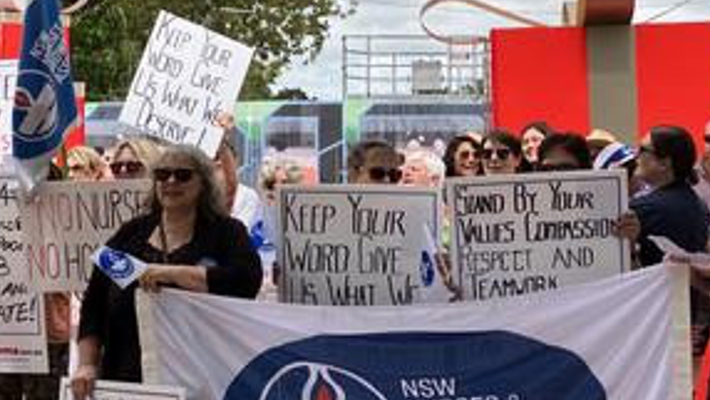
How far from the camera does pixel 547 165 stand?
5523 millimetres

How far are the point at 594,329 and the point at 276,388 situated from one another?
3.76ft

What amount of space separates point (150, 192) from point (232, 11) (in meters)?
21.8

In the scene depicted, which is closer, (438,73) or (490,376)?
(490,376)

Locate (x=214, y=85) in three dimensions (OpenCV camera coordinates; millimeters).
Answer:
(-918, -746, 8587)

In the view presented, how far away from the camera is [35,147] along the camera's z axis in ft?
18.2

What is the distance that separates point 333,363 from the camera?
4693 mm

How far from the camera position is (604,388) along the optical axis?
4.59 metres

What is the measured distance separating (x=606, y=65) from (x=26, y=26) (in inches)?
268

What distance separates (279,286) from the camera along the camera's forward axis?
18.1 ft

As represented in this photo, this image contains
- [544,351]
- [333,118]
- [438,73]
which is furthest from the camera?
[438,73]

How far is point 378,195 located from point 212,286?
929 millimetres

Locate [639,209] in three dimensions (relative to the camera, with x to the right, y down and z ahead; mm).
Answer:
(1094, 39, 5097)

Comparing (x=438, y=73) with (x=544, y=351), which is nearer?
(x=544, y=351)

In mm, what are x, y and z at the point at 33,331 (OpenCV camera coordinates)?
(-1503, 615, 6101)

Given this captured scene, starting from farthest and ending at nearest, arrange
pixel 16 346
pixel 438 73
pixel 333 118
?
1. pixel 438 73
2. pixel 333 118
3. pixel 16 346

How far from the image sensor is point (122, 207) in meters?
5.75

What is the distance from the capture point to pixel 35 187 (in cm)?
564

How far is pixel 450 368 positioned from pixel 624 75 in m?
7.02

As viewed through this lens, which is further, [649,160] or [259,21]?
[259,21]

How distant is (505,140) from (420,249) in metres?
0.85

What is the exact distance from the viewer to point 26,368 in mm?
6085

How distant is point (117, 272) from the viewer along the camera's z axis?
4.61 metres
